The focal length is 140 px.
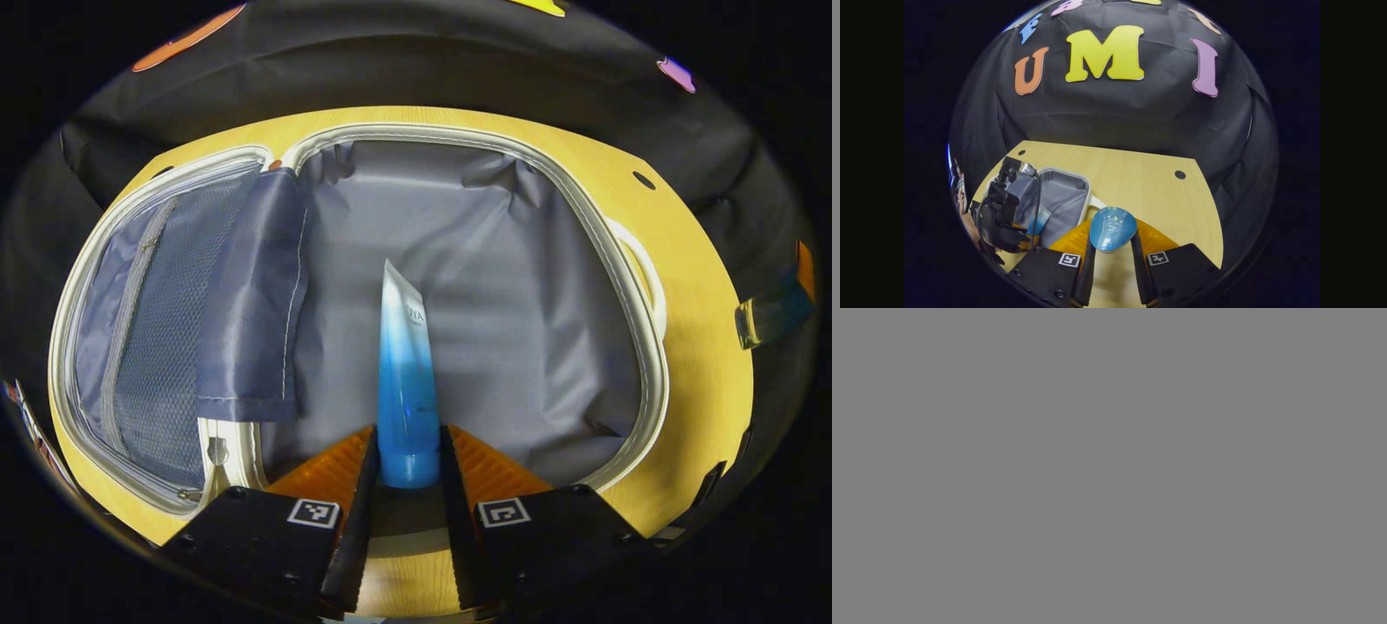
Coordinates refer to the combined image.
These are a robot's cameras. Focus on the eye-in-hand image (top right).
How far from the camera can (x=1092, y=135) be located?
2.339 feet

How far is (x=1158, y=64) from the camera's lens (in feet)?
1.531

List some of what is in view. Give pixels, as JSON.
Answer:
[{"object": "suitcase", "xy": [1062, 198]}, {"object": "wooden table", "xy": [1147, 185]}]

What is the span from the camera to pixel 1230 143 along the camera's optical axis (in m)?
0.635

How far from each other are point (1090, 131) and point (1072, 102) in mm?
188

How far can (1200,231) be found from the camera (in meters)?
0.323

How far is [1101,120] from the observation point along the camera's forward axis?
2.158ft

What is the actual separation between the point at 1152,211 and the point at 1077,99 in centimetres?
60.8

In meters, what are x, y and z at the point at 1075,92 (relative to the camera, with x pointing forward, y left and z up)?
(0.585, 0.170, 0.322)

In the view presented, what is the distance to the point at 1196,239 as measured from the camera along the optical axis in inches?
11.68

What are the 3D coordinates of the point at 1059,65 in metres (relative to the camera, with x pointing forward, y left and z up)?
(0.499, 0.239, 0.468)

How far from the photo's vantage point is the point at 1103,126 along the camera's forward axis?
2.220 ft

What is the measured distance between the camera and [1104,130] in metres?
0.690
